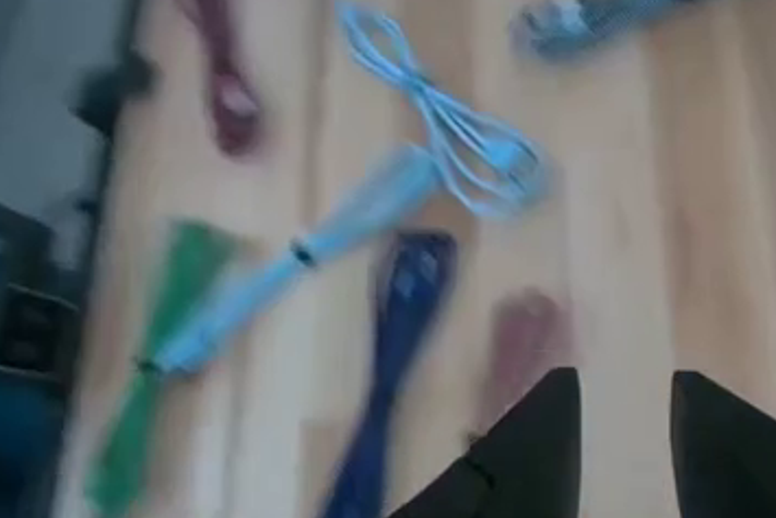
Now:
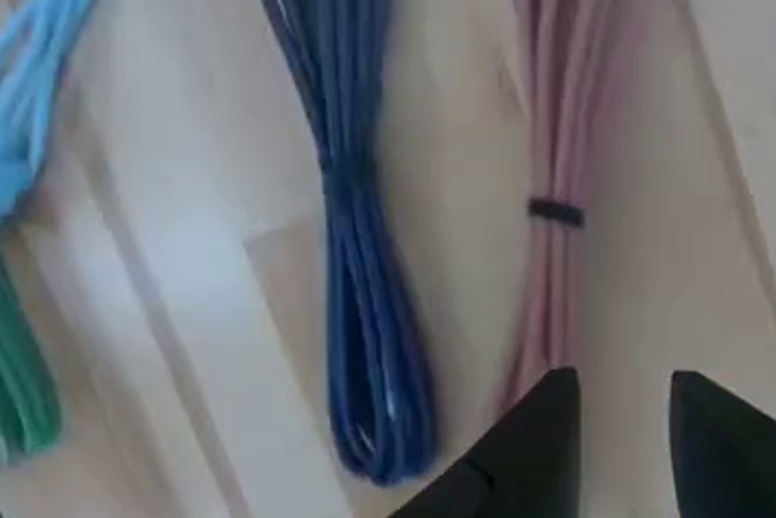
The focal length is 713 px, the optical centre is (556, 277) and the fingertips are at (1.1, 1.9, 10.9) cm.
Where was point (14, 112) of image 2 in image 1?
[216, 320]
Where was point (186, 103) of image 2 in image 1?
[308, 344]
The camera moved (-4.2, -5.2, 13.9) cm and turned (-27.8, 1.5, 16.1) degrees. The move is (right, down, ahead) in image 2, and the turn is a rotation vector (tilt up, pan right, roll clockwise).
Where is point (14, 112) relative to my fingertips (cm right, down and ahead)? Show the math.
Match in image 1: (216, 320)
Lens distortion: small
Without the rotation = (216, 320) rotated by (27.8, -1.5, -16.1) degrees = (148, 66)
Disparity in x = 148 - 14 = 134 px
Pixels from centre = 148 - 556 = -408 px
Depth = (focal length × move right - pixels from centre × move ahead) / disparity = (713 × (-4.2) - (-408) × 13.9) / 134 = (-2994.6 - (-5671.2)) / 134 = 2676.6 / 134 = 20.0 cm
Right of the camera ≈ -15.4 cm
Down from the camera ≈ -4.7 cm
Offset = (right, down, depth) - fingertips = (-15.4, -4.7, 20.0) - (1.1, 1.9, 10.9) = (-16.5, -6.6, 9.1) cm
Between the fingers? no
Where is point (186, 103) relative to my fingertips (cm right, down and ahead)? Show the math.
Match in image 1: (308, 344)
Lens distortion: small
Without the rotation = (308, 344) rotated by (27.8, -1.5, -16.1) degrees = (253, 64)
Disparity in x = 253 - 186 = 67 px
Pixels from centre = 253 - 556 = -303 px
Depth = (focal length × move right - pixels from centre × move ahead) / disparity = (713 × (-4.2) - (-303) × 13.9) / 67 = (-2994.6 - (-4211.7)) / 67 = 1217.1 / 67 = 18.2 cm
Right of the camera = (x - centre x) × depth / focal length = (186 - 556) × 18.2 / 713 = -9.4 cm
Down from the camera = (y - centre y) × depth / focal length = (103 - 277) × 18.2 / 713 = -4.4 cm
Offset = (right, down, depth) - fingertips = (-9.4, -4.4, 18.2) - (1.1, 1.9, 10.9) = (-10.5, -6.3, 7.3) cm
Between the fingers? no
